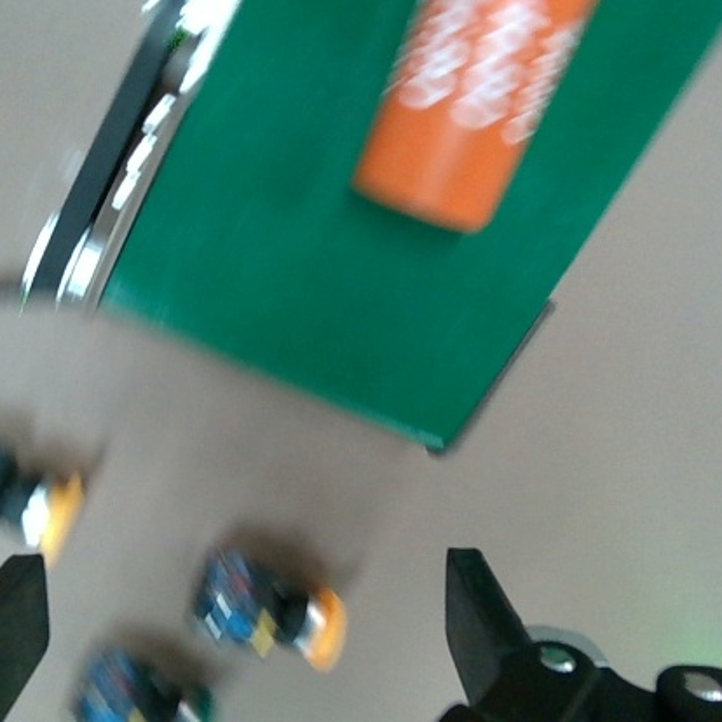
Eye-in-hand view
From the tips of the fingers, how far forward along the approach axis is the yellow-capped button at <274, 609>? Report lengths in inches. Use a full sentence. Ignoring sideways offset, the yellow-capped button at <274, 609> is ahead of the fingertips along the gripper's axis by 7.1 in.
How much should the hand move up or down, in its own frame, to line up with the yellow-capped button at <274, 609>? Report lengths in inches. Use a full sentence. For the arm to point straight at the yellow-capped button at <274, 609>, its up/down shift in the gripper's frame is 4.4 in down.
